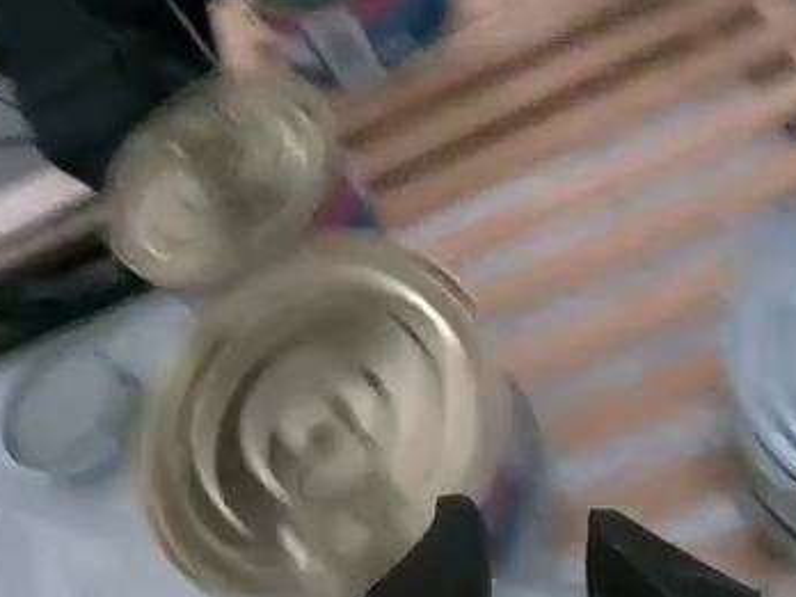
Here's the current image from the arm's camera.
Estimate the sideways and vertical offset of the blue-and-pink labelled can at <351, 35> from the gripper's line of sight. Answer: left: 5.6 cm; up: 9.0 cm
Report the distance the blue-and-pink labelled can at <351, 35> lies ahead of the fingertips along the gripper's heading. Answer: 21.5 cm
